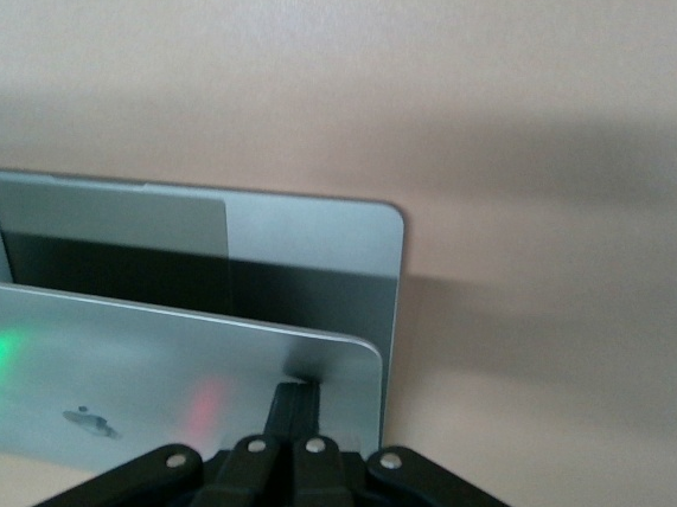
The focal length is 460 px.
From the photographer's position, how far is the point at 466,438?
0.255m

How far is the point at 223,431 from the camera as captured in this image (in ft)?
0.633

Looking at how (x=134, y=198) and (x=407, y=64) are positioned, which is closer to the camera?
(x=407, y=64)

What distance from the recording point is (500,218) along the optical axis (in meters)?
0.204

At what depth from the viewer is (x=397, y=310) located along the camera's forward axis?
232 millimetres

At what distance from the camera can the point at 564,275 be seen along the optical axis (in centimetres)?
20.9

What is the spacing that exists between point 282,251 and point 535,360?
0.444ft

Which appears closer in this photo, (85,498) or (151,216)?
(85,498)

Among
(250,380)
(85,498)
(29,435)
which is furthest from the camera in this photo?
(29,435)

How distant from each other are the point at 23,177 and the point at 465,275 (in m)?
0.229

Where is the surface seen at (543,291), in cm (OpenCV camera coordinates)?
(9.5, 1.8, 21.4)

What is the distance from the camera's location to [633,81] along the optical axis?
0.175m

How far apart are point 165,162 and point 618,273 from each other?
0.710 ft

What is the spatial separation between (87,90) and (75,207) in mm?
59

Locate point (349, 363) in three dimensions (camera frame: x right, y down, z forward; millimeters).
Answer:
(3, 37, 154)

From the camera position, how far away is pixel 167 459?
10.9 centimetres

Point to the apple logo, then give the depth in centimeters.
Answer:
(87, 421), 21.3 centimeters

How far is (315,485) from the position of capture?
0.098 m
